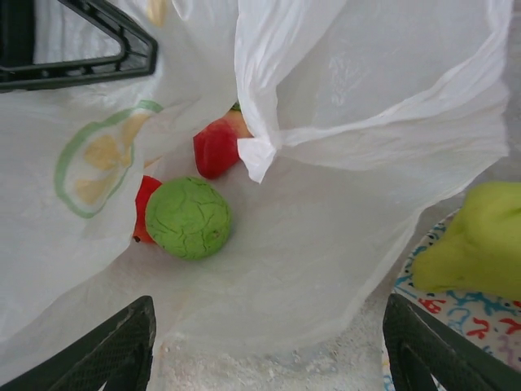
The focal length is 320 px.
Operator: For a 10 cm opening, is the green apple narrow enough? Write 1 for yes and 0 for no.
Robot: 1
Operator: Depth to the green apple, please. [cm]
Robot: 24.4 cm from the camera.
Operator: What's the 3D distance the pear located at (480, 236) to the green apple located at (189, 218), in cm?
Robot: Straight line: 18.8 cm.
